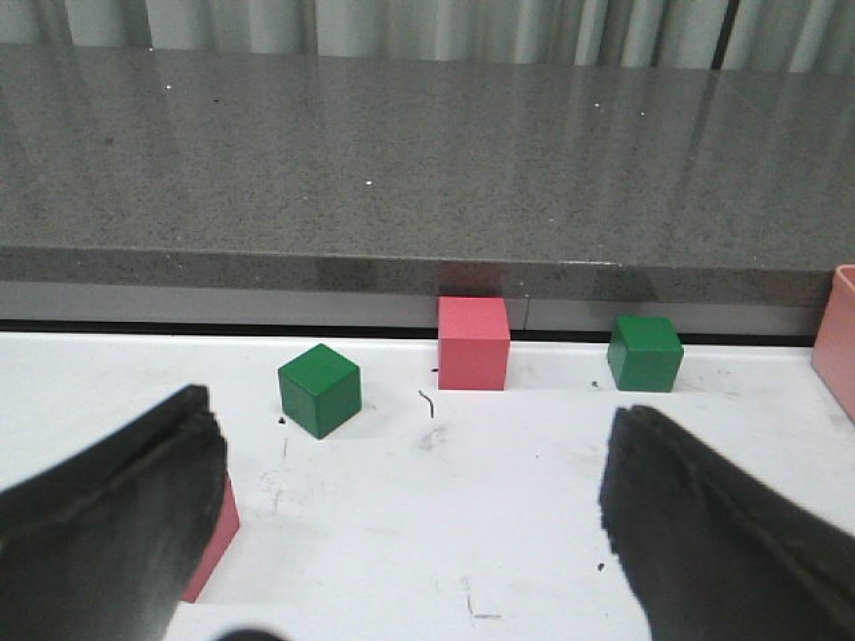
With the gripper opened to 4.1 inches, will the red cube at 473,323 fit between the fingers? Yes.
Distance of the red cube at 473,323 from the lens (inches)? Roughly 22.2 inches from the viewpoint.
